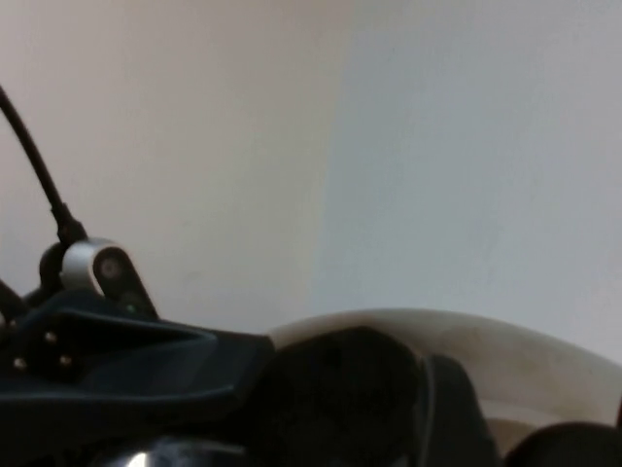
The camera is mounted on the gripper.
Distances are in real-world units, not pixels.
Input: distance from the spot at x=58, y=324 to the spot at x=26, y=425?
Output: Going straight from the spot at x=58, y=324 to the spot at x=26, y=425 covers 1.2 inches.
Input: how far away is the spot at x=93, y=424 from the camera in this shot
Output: Relative to the camera, the spot at x=93, y=424 sits at a depth of 4.6 inches.
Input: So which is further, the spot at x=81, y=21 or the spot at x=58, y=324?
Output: Out of the spot at x=81, y=21 and the spot at x=58, y=324, the one further from the camera is the spot at x=81, y=21.
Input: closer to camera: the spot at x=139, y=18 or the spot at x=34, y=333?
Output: Of the spot at x=139, y=18 and the spot at x=34, y=333, the lower depth value goes to the spot at x=34, y=333.
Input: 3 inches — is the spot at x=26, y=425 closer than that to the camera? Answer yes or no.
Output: No.
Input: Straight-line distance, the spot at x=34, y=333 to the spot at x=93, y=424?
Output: The straight-line distance between the spot at x=34, y=333 and the spot at x=93, y=424 is 1.5 inches.
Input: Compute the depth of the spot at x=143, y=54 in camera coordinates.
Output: The camera is separated from the spot at x=143, y=54 by 21.2 inches.
